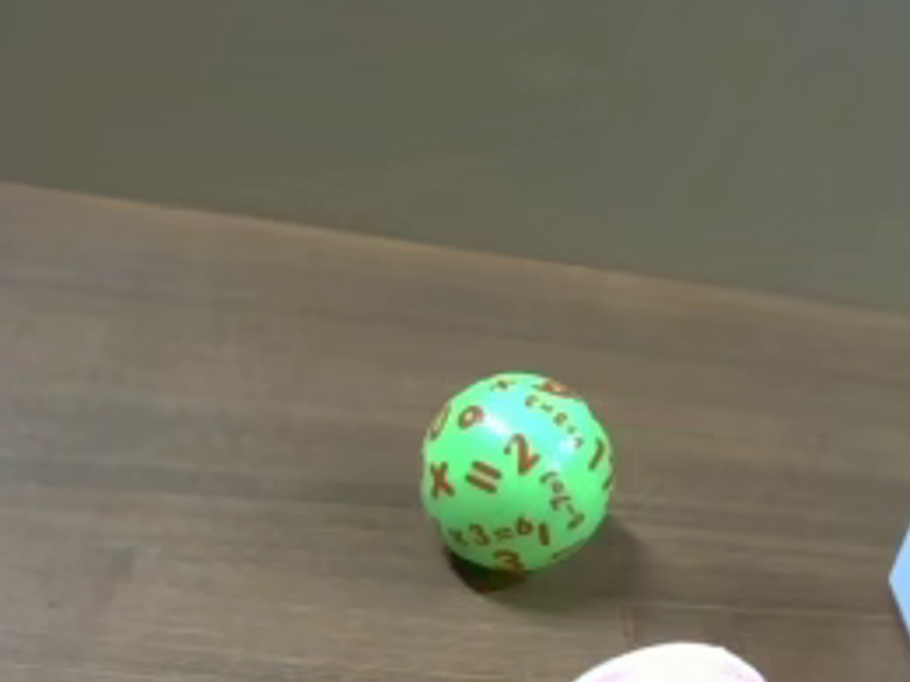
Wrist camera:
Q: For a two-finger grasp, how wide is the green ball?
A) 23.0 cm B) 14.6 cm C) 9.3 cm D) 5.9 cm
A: D
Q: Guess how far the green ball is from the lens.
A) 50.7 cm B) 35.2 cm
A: B
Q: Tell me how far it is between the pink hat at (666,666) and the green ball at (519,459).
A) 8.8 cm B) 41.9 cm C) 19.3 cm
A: A
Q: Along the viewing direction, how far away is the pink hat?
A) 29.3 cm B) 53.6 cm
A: A
